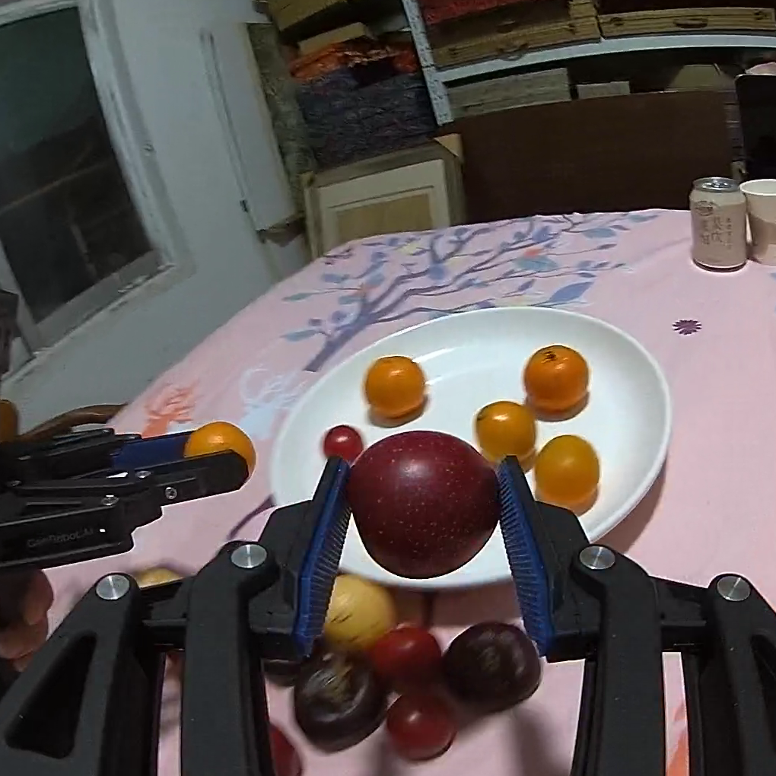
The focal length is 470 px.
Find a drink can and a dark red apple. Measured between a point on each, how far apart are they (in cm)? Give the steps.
Drink can: at (717, 224), depth ~ 40.4 cm
Dark red apple: at (422, 502), depth ~ 10.6 cm
Difference in the image plane ~ 34.5 cm
Depth difference = 40.4 - 10.6 = 29.8 cm
Distance = sqrt(difference in the image plane**2 + depth difference**2) = sqrt(34.5**2 + 29.8**2) = 45.6 cm
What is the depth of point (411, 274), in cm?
62.0
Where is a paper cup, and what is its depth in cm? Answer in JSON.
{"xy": [771, 222], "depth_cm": 38.1}
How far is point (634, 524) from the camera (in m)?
0.222
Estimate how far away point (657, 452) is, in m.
0.216
